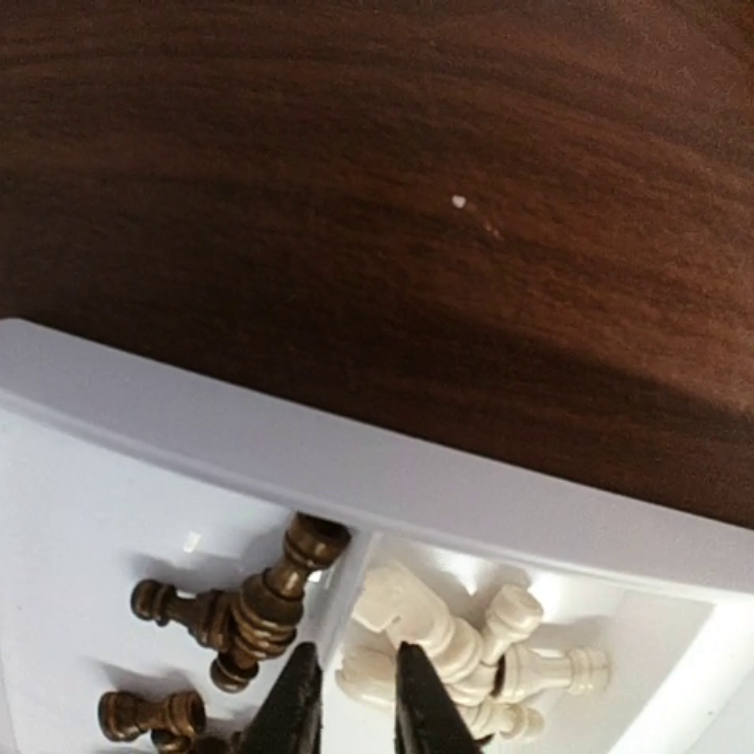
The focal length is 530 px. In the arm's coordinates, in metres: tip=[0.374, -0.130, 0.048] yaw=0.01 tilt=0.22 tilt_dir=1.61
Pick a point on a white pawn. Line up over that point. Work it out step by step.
White pawn: at (580, 671)
Spot straight below the gripper: (361, 603)
Offset right in the image ≈ 0.063 m
Offset up in the image ≈ -0.033 m
Image right, in the arm's axes = (cos(yaw), sin(yaw)) = (cos(0.01), sin(0.01)) = (1.000, 0.010)
Image up, in the arm's axes = (-sin(yaw), cos(yaw)) = (-0.010, 1.000)
Move = offset right × image right + offset up × image up = 0.063 × (1.000, 0.010) + (-0.033) × (-0.010, 1.000) = (0.063, -0.032) m
New position = tip + move = (0.374, -0.130) + (0.063, -0.032) = (0.437, -0.162) m
Distance to move = √(0.063² + (-0.032)²) = 0.071 m
Lined up before moving (within 0.02 m)? 0.071 ≥ 0.02, so no
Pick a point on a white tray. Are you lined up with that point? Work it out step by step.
White tray: at (55, 470)
Spot straight below the gripper: (361, 603)
Offset right in the image ≈ -0.079 m
Offset up in the image ≈ 0.026 m
Image right, in the arm's axes = (cos(yaw), sin(yaw)) = (cos(0.01), sin(0.01)) = (1.000, 0.010)
Image up, in the arm's axes = (-sin(yaw), cos(yaw)) = (-0.010, 1.000)
Move = offset right × image right + offset up × image up = -0.079 × (1.000, 0.010) + 0.026 × (-0.010, 1.000) = (-0.079, 0.025) m
New position = tip + move = (0.374, -0.130) + (-0.079, 0.025) = (0.295, -0.105) m
Distance to move = √((-0.079)² + 0.025²) = 0.083 m
Lined up (within 0.02 m)? 0.083 ≥ 0.02, so no
